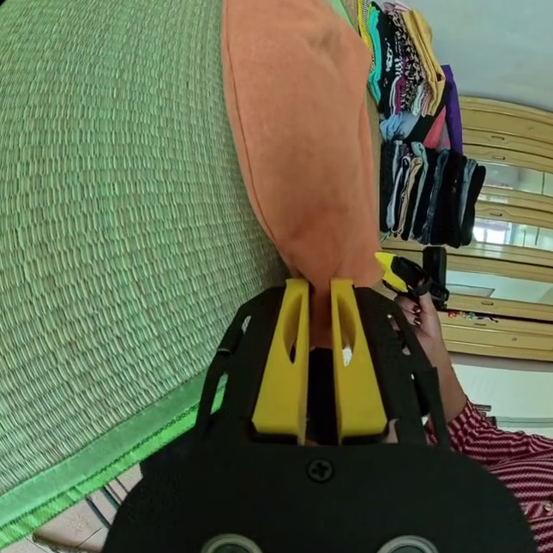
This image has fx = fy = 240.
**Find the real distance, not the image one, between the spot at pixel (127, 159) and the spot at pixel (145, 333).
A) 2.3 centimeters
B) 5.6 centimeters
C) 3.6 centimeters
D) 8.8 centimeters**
D)

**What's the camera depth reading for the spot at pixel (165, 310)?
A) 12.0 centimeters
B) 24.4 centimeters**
A)

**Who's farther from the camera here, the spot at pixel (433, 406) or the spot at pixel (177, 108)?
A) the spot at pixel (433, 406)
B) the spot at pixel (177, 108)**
B)

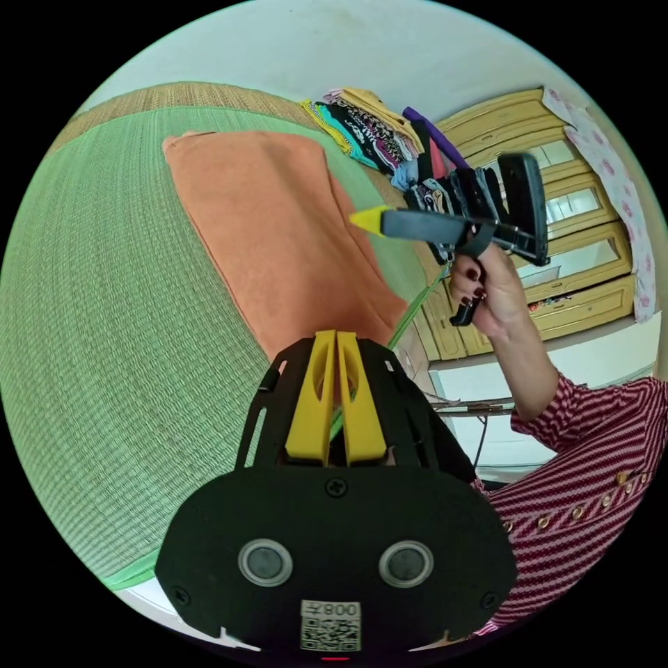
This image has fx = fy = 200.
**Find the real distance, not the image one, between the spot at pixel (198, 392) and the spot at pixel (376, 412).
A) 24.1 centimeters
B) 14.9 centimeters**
B)

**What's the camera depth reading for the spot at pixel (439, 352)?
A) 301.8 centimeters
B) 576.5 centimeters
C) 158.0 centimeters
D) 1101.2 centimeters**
C)

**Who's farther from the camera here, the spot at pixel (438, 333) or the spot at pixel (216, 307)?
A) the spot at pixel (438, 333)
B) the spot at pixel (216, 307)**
A)

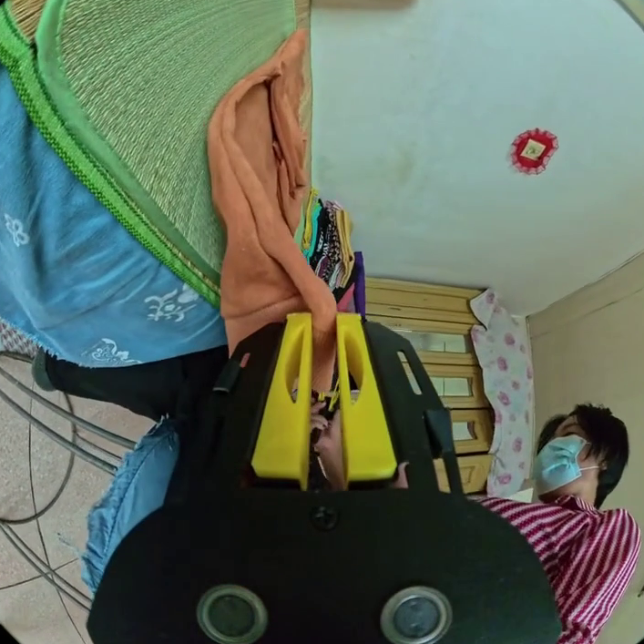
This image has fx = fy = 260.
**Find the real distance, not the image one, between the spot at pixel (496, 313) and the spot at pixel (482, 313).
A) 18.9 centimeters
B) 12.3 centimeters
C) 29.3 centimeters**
A)

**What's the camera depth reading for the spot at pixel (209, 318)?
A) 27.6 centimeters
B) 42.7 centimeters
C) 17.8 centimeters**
A)

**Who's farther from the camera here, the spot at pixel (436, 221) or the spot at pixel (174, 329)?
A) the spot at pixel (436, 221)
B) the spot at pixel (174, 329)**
A)

